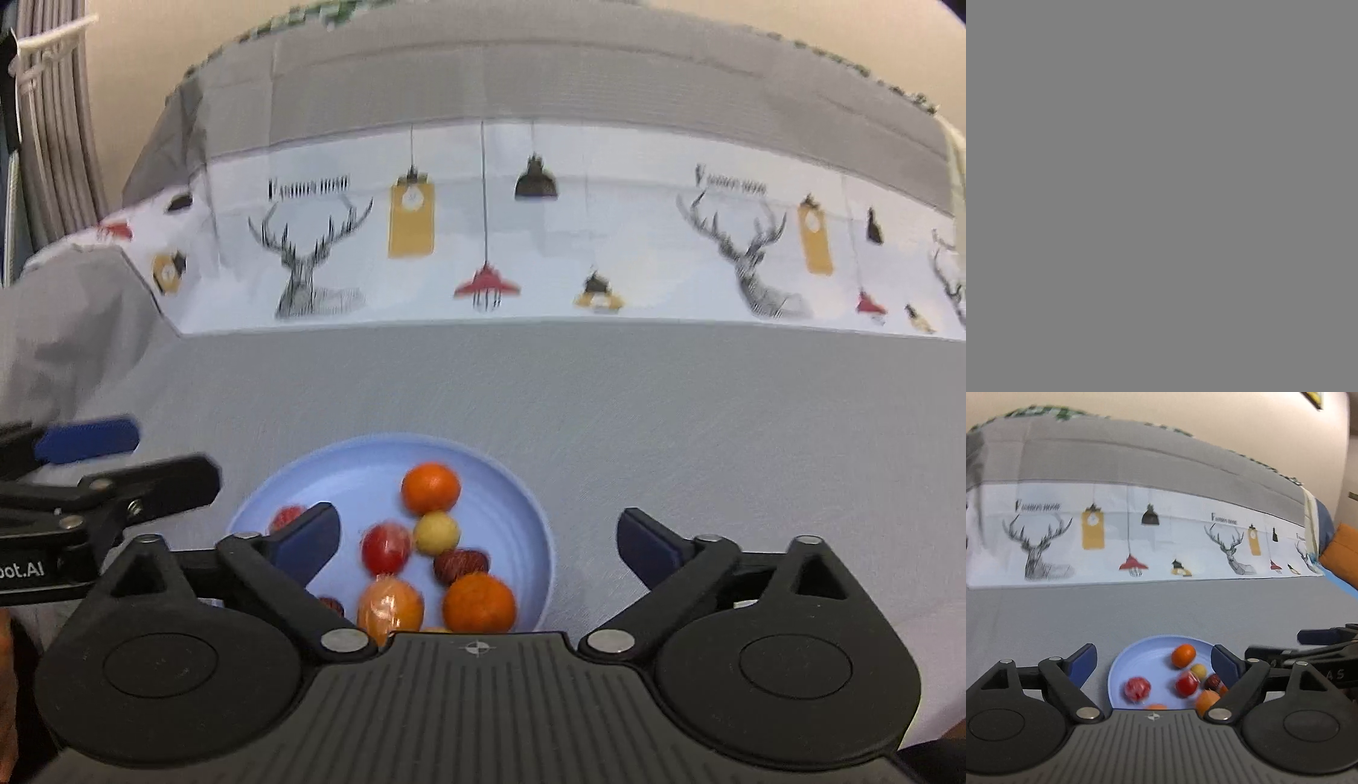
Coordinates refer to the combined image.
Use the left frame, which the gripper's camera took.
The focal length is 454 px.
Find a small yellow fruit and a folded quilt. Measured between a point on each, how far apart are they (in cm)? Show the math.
Small yellow fruit: pixel (436, 531), depth ≈ 25.6 cm
Folded quilt: pixel (543, 229), depth ≈ 56.1 cm
Difference in the image plane ≈ 32.2 cm
Depth difference = 56.1 - 25.6 = 30.5 cm
Total distance = √(difference in the image plane² + depth difference²) = √(32.2² + 30.5²) = 44.4 cm
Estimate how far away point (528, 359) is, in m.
0.44
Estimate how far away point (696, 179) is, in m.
0.54
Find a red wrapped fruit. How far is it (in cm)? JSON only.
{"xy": [387, 547], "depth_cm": 24.2}
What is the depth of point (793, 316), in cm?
51.0
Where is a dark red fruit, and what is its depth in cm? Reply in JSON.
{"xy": [460, 564], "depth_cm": 23.9}
